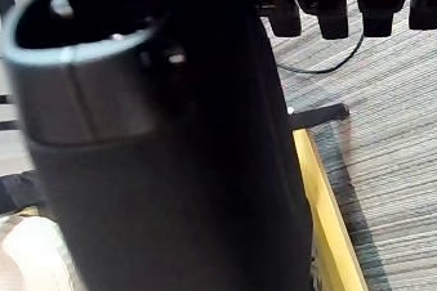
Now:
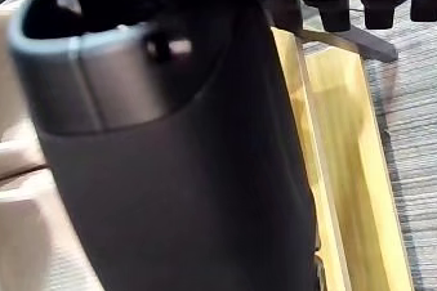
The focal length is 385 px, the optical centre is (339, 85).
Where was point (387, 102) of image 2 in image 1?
[346, 155]
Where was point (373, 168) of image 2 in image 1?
[330, 226]
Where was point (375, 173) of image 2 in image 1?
[333, 230]
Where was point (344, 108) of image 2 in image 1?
hidden
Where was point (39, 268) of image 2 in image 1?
out of view
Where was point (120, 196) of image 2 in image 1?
on the gripper
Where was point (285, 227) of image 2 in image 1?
on the gripper
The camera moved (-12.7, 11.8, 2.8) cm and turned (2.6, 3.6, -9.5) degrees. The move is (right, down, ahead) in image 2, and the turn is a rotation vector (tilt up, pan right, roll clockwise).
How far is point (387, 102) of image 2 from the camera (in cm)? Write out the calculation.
Same point in image 1: (346, 155)
Lens distortion: small
Corrected for the turn = (346, 155) rotated by (-2.6, -3.6, 9.5) degrees = (309, 171)
Disparity in x = 309 - 387 = -78 px
Pixels from centre = 309 - 339 = -30 px
Depth = (focal length * move right - pixels from centre * move ahead) / disparity = (385 * (-12.7) - (-30) * 2.8) / (-78) = (-4889.5 - (-84)) / (-78) = -4805.5 / (-78) = 61.6 cm
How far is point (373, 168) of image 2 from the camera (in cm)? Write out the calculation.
Same point in image 1: (330, 226)
Lens distortion: small
Corrected for the turn = (330, 226) rotated by (-2.6, -3.6, 9.5) degrees = (280, 241)
Disparity in x = 280 - 373 = -93 px
Pixels from centre = 280 - 339 = -59 px
Depth = (focal length * move right - pixels from centre * move ahead) / disparity = (385 * (-12.7) - (-59) * 2.8) / (-93) = (-4889.5 - (-165.2)) / (-93) = -4724.3 / (-93) = 50.8 cm
